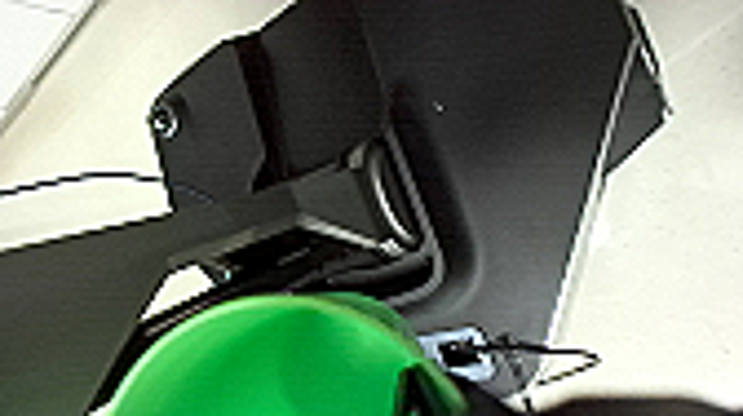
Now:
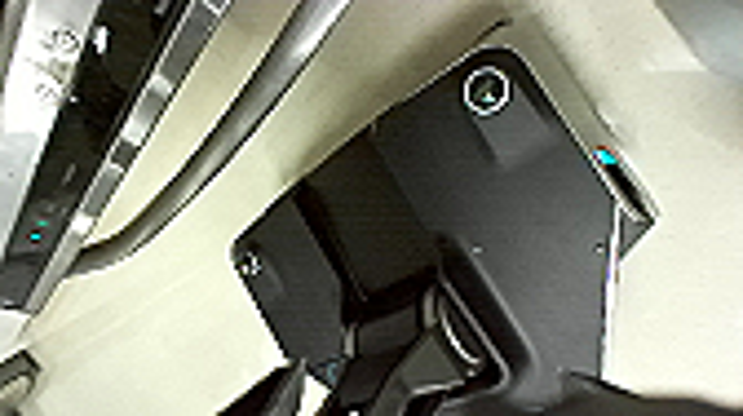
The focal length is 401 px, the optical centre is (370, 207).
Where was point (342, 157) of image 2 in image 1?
[306, 2]
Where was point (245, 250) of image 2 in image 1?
[165, 104]
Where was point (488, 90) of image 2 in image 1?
out of view
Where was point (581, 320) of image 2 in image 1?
[549, 211]
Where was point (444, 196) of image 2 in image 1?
[413, 34]
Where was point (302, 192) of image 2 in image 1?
[250, 43]
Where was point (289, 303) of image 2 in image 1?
[200, 178]
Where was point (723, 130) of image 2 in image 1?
out of view
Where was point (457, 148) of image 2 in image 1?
out of view
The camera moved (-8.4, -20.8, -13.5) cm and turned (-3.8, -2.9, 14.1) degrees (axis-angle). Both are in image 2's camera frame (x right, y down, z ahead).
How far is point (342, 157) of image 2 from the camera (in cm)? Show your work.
Same point in image 1: (306, 2)
Lens distortion: small
Without the rotation = (306, 2) rotated by (3.8, 2.9, -14.1) degrees = (272, -10)
Parallax in y = -10 - 157 = -167 px
Pixels from centre = -10 - 207 = -217 px
Depth = (focal length * move down - pixels from centre * move ahead) / parallax = (401 * (-20.8) - (-217) * (-13.5)) / (-167) = (-8340.8 - 2929.5) / (-167) = -11270.3 / (-167) = 67.5 cm
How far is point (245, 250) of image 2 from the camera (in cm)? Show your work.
Same point in image 1: (165, 104)
Lens distortion: small
Without the rotation = (165, 104) rotated by (3.8, 2.9, -14.1) degrees = (165, 129)
Parallax in y = 129 - 250 = -121 px
Pixels from centre = 129 - 207 = -78 px
Depth = (focal length * move down - pixels from centre * move ahead) / parallax = (401 * (-20.8) - (-78) * (-13.5)) / (-121) = (-8340.8 - 1053) / (-121) = -9393.8 / (-121) = 77.6 cm
